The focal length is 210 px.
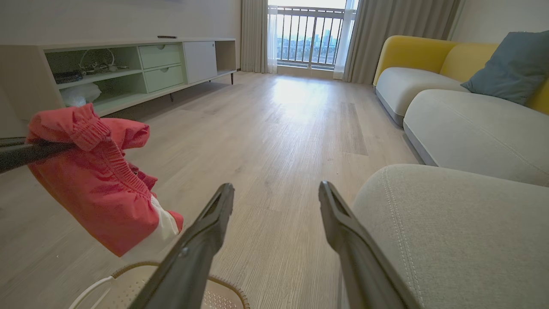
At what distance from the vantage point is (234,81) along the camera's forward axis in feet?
9.059

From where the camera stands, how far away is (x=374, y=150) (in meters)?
1.273

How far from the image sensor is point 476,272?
0.740ft

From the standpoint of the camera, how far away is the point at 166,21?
1827 mm

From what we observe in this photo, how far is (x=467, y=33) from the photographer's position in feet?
7.534

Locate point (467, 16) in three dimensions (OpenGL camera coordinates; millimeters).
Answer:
(2232, 1587, -2340)

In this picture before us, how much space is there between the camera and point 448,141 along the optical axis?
0.912 meters

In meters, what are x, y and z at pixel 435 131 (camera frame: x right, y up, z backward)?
(0.796, 0.111, -1.037)

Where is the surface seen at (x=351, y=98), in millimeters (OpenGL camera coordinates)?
(843, 597, -2313)

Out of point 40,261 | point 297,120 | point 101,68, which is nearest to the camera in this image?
point 40,261

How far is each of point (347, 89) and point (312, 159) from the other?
1956 millimetres

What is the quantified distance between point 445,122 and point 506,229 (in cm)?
87.8

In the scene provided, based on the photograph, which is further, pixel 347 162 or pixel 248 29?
pixel 248 29

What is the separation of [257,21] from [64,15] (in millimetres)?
2509

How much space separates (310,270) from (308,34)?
346.7 cm

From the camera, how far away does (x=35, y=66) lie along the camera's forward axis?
85.4 centimetres

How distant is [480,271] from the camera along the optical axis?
0.741 feet

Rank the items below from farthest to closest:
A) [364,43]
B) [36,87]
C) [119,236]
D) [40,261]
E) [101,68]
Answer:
1. [364,43]
2. [101,68]
3. [36,87]
4. [40,261]
5. [119,236]

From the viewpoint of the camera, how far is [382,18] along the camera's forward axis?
2820mm

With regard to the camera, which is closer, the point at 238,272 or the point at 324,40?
the point at 238,272

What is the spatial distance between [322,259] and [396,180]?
14.06 inches

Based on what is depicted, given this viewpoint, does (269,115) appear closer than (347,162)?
No

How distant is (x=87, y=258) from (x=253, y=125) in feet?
3.653
